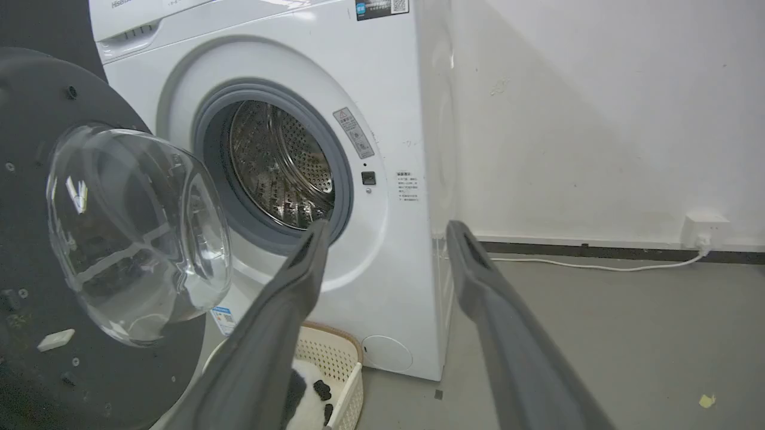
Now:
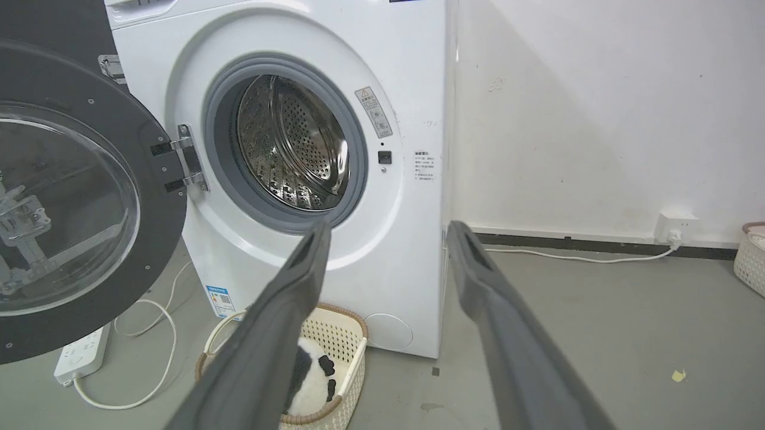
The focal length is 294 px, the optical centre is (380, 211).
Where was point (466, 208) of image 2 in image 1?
[473, 217]
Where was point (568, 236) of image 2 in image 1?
[585, 243]
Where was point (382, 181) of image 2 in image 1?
[368, 202]
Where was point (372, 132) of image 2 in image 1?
[354, 153]
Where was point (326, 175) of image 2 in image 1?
[328, 189]
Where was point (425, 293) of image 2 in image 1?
[421, 315]
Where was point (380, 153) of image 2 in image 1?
[363, 174]
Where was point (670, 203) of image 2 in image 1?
[697, 205]
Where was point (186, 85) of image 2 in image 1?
[175, 113]
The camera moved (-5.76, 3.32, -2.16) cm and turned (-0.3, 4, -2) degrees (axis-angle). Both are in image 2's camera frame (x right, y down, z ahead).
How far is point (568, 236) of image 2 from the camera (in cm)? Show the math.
Same point in image 1: (585, 243)
Lens distortion: small
Without the rotation = (585, 243) rotated by (0.3, -4, 2) degrees = (555, 247)
Parallax in x = 555 − 568 = -13 px
Pixels from centre = 555 − 380 = 175 px
Depth = (focal length × move right − pixels from centre × move ahead) / parallax = (294 × (-5.76) − 175 × (-2.16)) / (-13) = (-1693.44 − (-378)) / (-13) = -1315.44 / (-13) = 101.2 cm
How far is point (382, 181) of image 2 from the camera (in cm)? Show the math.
Same point in image 1: (368, 202)
Lens distortion: small
Without the rotation = (368, 202) rotated by (0.3, -4, 2) degrees = (348, 200)
Parallax in x = 348 − 382 = -34 px
Pixels from centre = 348 − 380 = -32 px
Depth = (focal length × move right − pixels from centre × move ahead) / parallax = (294 × (-5.76) − (-32) × (-2.16)) / (-34) = (-1693.44 − 69.12) / (-34) = -1762.56 / (-34) = 51.8 cm
